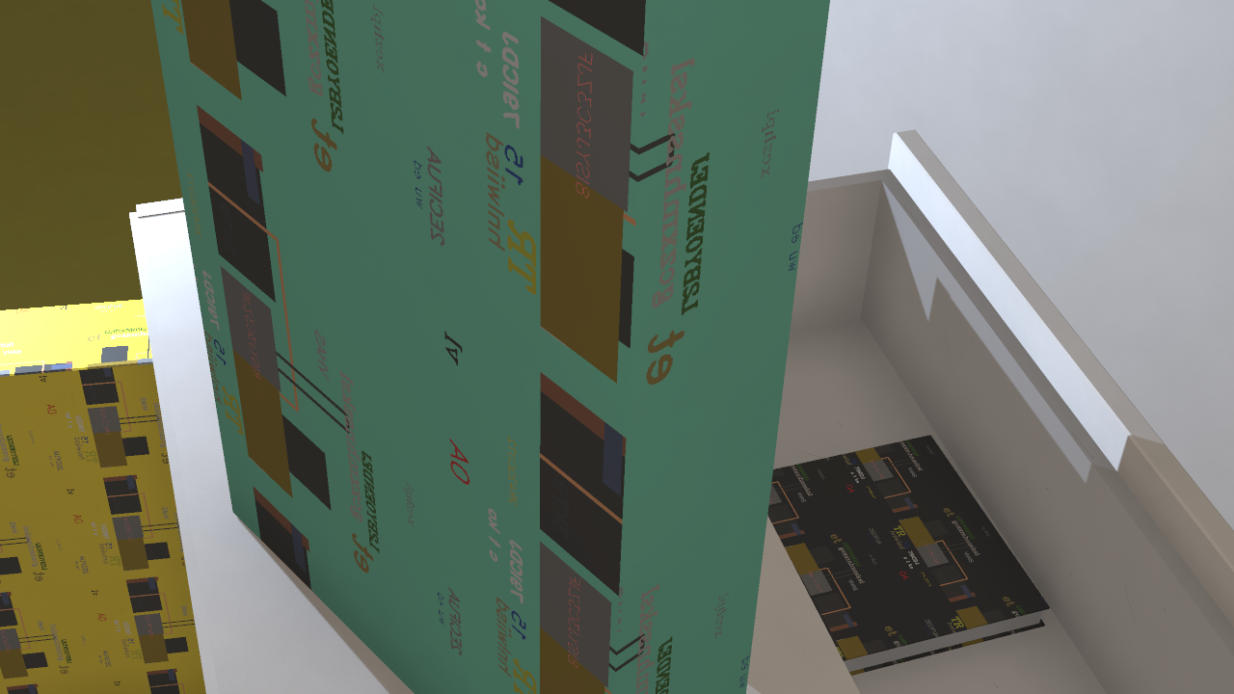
- Tell me how far into the scene the spot at pixel x=180, y=592 sits, measured from the camera.
(a) 18.4 inches (b) 8.8 inches (c) 38.6 inches (d) 4.2 inches
- (c)
- Tell me how far into the scene the spot at pixel x=156, y=555 sits, measured from the camera.
(a) 37.7 inches (b) 19.5 inches (c) 73.1 inches (d) 141.6 inches
- (a)
- Tell me how far into the scene the spot at pixel x=820, y=146 sits, measured from the camera.
(a) 24.2 inches (b) 49.4 inches (c) 11.8 inches
- (b)
